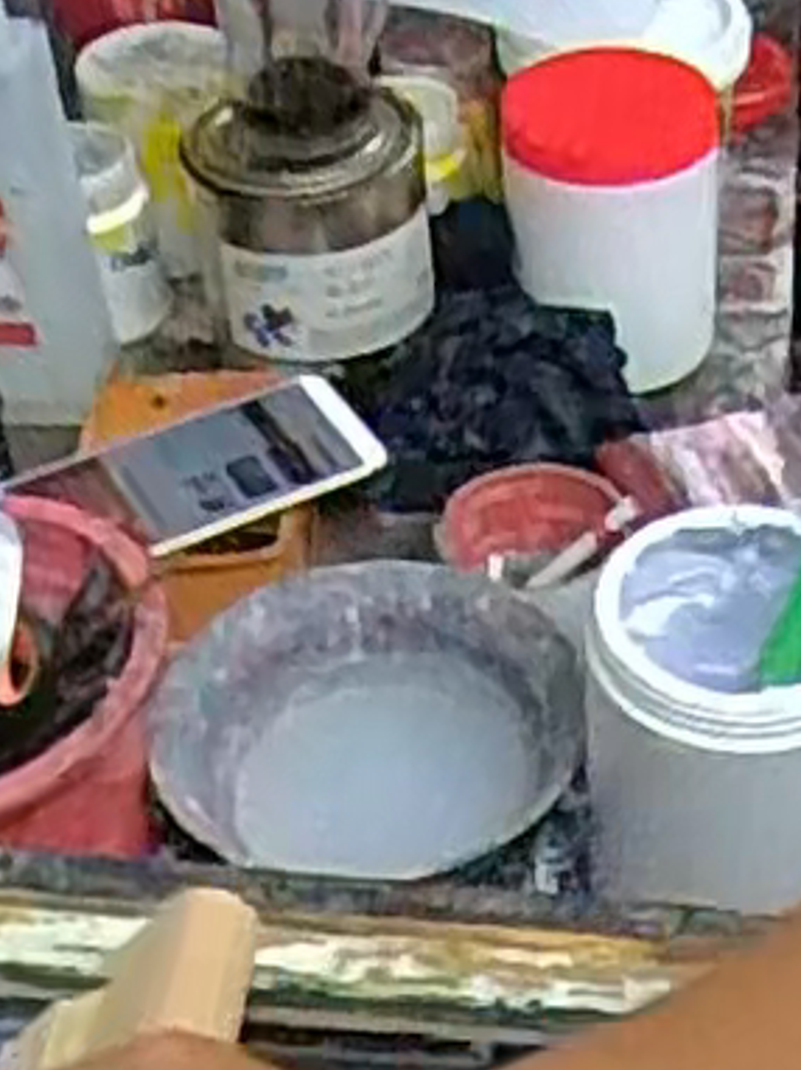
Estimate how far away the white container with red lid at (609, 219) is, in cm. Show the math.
Edge pixels: (635, 47), (635, 393)
True span ≈ 16.7 cm
Span in pixels = 393 − 47 = 346 px
Focal length ≈ 1920 px
Depth = focal length × true span ÷ span in pixels = 1920 × 16.7 ÷ 346 = 92.7 cm
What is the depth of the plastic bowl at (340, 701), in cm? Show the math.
Edge pixels: (149, 721), (583, 721)
True span ≈ 16.3 cm
Span in pixels = 583 − 149 = 434 px
Depth = focal length × true span ÷ span in pixels = 1920 × 16.3 ÷ 434 = 72.1 cm
